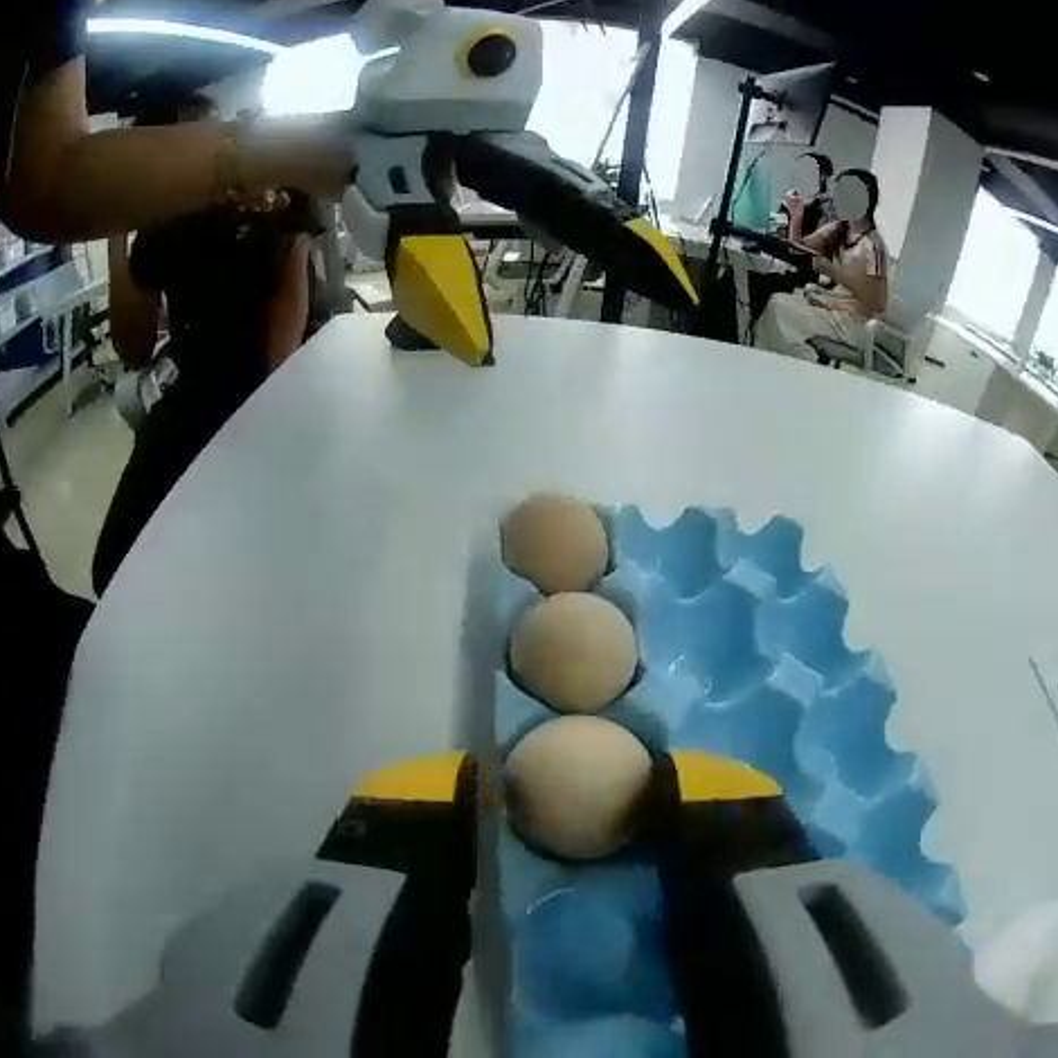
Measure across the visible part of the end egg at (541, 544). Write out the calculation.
Physical size ≈ 4.1 cm
Opposite edges: (500, 544), (608, 544)
Size in pixels = 608 - 500 = 108 px
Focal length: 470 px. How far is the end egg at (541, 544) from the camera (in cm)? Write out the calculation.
Distance = focal length × physical size / size in pixels = 470 × 4.1 / 108 = 17.8 cm
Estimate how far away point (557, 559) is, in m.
0.17
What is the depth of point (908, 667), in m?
0.19
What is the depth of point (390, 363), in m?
0.37
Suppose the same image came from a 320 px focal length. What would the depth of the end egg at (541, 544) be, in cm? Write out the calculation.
Distance = focal length × physical size / size in pixels = 320 × 4.1 / 108 = 12.1 cm
